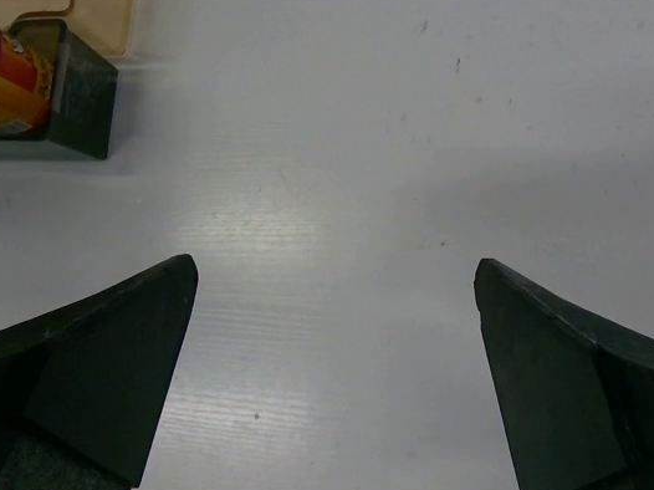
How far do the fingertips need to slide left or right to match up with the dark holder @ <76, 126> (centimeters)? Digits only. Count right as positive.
-17.8
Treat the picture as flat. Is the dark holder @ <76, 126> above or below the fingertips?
above
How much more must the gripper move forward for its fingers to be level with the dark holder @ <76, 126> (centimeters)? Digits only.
16.5
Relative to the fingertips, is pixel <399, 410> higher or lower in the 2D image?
lower
